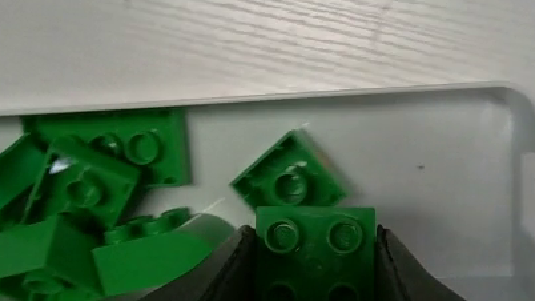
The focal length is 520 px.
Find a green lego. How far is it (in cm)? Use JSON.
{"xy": [83, 183], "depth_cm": 19.7}
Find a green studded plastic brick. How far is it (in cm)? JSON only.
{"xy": [314, 283], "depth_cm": 13.3}
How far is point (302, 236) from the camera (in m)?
0.134
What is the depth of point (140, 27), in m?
0.211
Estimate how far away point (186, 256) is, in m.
0.190
